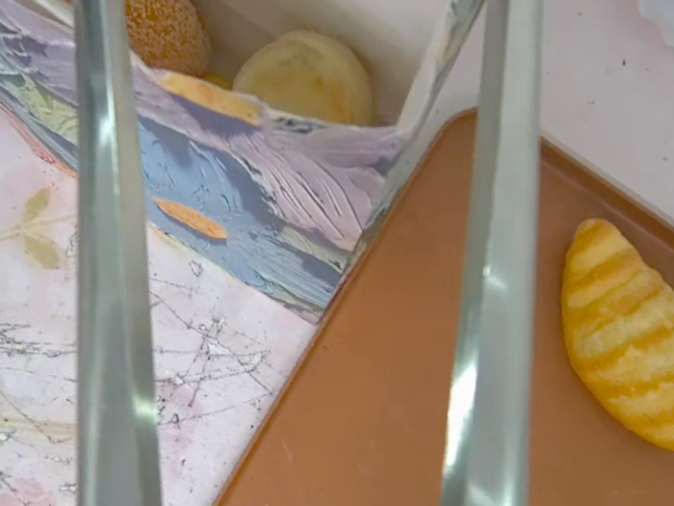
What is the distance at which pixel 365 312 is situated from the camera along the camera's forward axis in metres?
0.413

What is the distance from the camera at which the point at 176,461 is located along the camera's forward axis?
14.93 inches

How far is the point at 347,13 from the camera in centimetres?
34.2

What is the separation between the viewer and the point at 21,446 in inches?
14.55

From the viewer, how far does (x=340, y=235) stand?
228mm

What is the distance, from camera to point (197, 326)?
401 millimetres

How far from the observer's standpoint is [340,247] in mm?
239

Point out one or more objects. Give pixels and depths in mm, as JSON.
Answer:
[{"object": "grainy oval bun", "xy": [163, 1], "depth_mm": 362}]

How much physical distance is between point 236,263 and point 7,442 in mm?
178

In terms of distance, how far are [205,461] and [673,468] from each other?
0.971 feet

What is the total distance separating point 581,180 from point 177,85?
34.0 centimetres

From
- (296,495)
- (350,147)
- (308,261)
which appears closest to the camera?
(350,147)

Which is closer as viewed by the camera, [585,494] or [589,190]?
[585,494]

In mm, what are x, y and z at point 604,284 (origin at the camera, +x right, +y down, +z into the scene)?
(157, 21, 401)

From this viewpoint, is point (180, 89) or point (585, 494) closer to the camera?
point (180, 89)

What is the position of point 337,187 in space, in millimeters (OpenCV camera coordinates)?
(-1, -16, 192)

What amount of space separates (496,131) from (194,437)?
34.0 centimetres

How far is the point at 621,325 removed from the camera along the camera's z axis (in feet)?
1.268
